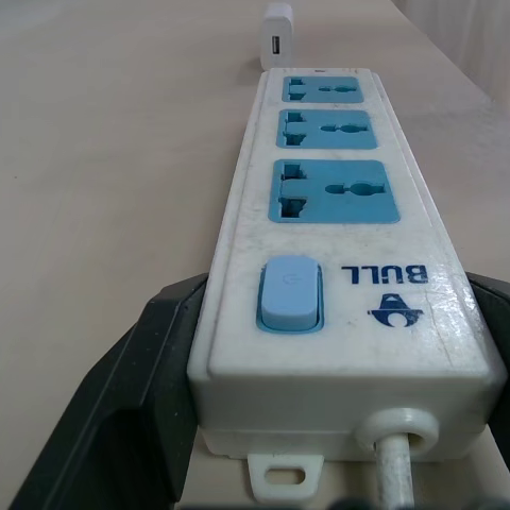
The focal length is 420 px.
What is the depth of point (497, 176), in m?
0.190
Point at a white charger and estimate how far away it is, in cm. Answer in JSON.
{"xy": [277, 29], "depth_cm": 27.2}
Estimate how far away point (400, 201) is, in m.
0.113
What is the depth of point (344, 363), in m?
0.073
